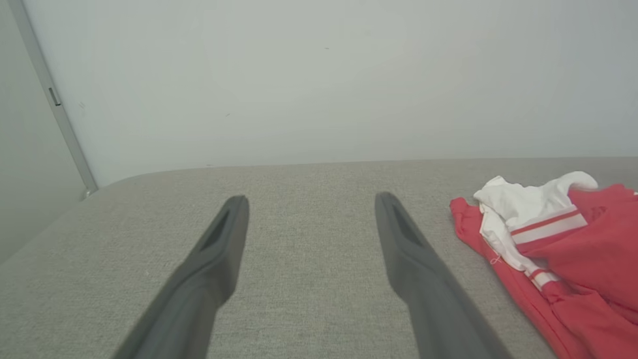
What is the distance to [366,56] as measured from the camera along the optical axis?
1.958 feet

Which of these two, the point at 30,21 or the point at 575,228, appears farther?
the point at 30,21

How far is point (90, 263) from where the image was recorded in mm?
322

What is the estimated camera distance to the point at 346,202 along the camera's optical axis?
1.258ft

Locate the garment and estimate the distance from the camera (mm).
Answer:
(616, 269), 201 mm

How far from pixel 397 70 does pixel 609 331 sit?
51.8cm

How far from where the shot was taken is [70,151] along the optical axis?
0.682m

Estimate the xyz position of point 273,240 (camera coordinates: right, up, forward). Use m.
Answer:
(-0.047, -0.062, 0.326)

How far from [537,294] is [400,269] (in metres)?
0.223

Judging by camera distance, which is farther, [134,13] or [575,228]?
[134,13]

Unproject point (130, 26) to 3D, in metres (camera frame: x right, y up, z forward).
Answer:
(-0.351, 0.285, 0.591)

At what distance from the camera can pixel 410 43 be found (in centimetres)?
58.3

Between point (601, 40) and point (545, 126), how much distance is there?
18.1cm

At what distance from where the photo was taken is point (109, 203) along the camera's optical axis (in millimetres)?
442

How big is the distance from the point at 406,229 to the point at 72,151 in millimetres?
819

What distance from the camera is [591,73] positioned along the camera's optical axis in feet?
1.929

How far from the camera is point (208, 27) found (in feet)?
1.927

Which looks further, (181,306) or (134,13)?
(134,13)
